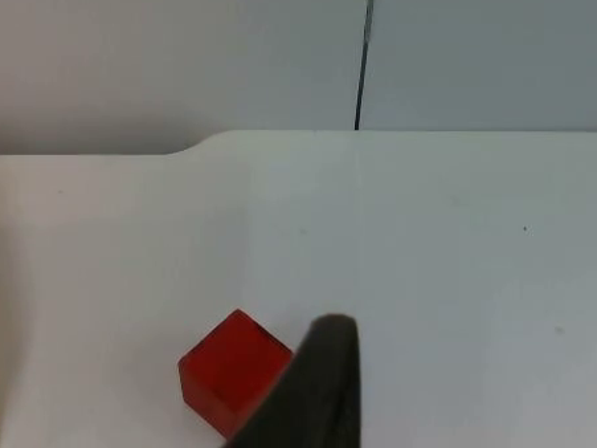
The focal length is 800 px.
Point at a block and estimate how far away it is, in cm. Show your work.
Position in the image: (234, 370)
Opposite edges: (194, 412), (263, 329)
Apparent size = √((263 − 194)² + (412 − 329)²) = 108 px
Real size ≈ 6.5 cm
Depth = focal length × real size ÷ apparent size = 800 × 6.5 ÷ 108 = 48.1 cm
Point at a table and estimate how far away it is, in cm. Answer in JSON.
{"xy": [528, 264], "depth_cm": 62.2}
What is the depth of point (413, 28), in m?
0.619
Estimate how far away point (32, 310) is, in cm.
54.5
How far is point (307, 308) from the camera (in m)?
0.570
